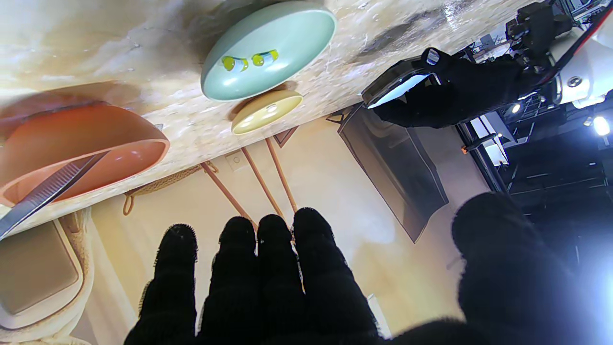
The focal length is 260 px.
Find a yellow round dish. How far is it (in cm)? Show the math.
Pixel: (273, 104)
Edge pixels: (231, 126), (297, 93)
Apparent size = sqrt((297 - 231)^2 + (126 - 93)^2) = 74 px
Physical size ≈ 8.7 cm
Distance from the camera = focal length * physical size / apparent size = 260 * 8.7 / 74 = 30.6 cm
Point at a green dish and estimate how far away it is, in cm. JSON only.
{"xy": [278, 40], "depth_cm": 18.9}
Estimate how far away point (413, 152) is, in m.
0.932
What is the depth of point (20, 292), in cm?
34.4
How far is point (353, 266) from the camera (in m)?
0.623
